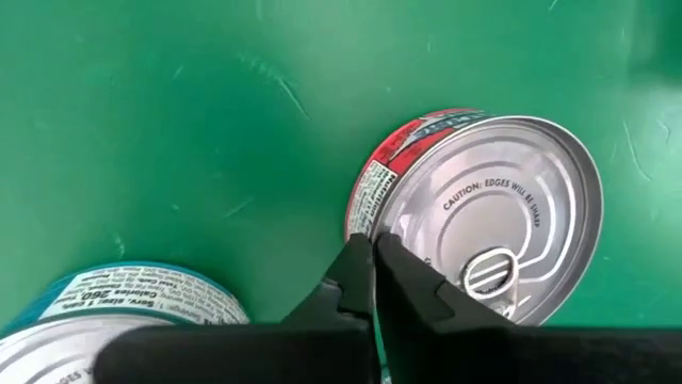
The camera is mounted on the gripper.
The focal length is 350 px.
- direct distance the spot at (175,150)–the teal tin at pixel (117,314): 5.1 cm
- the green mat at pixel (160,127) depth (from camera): 11.1 cm
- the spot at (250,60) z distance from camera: 11.1 cm
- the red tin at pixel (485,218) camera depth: 11.1 cm
